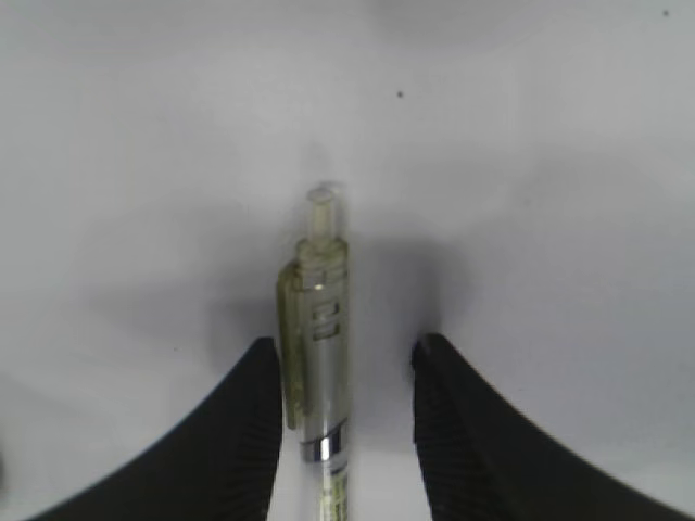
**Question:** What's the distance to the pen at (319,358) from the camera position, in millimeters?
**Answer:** 113 millimeters

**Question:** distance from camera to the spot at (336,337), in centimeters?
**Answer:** 11.2 centimeters

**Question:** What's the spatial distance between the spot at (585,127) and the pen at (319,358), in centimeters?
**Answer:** 6.9 centimeters

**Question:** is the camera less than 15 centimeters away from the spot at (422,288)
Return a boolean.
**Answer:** true

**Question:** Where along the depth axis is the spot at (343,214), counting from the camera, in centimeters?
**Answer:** 11.1 centimeters

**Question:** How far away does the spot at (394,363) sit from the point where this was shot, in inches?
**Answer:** 4.8 inches

